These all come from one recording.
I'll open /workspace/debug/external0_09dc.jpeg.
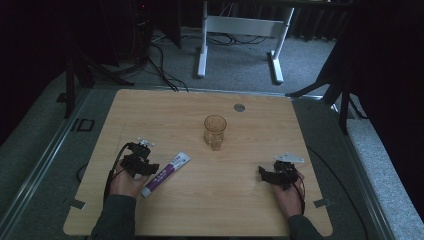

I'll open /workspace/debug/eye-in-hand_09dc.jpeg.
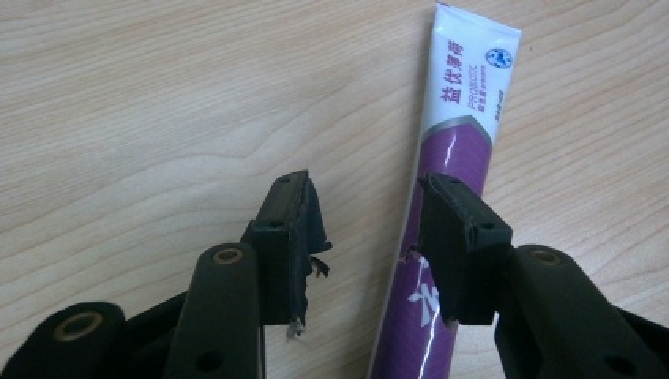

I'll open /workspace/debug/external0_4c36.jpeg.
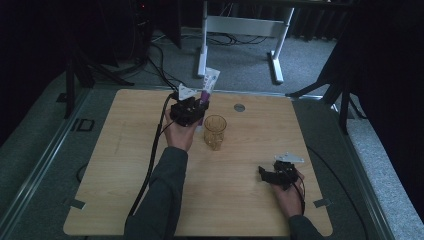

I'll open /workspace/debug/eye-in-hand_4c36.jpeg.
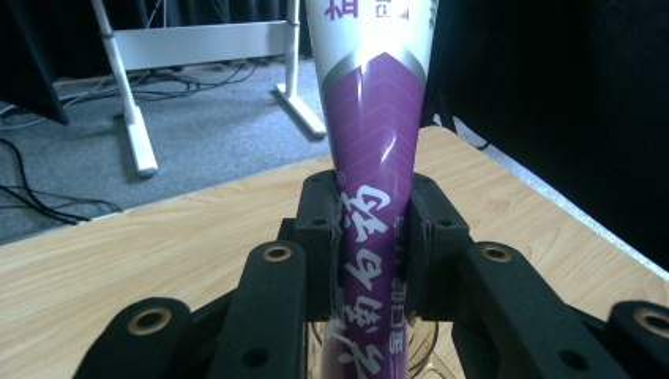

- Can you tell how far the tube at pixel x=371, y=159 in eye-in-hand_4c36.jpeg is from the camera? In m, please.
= 0.084
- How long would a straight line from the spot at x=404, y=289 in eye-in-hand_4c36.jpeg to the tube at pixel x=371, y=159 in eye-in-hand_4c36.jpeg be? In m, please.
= 0.035
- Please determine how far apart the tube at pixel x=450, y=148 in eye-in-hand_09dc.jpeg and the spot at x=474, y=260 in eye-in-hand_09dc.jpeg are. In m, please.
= 0.078
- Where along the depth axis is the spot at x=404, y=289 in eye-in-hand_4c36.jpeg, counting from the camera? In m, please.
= 0.089
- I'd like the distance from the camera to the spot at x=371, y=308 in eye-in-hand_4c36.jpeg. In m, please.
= 0.086
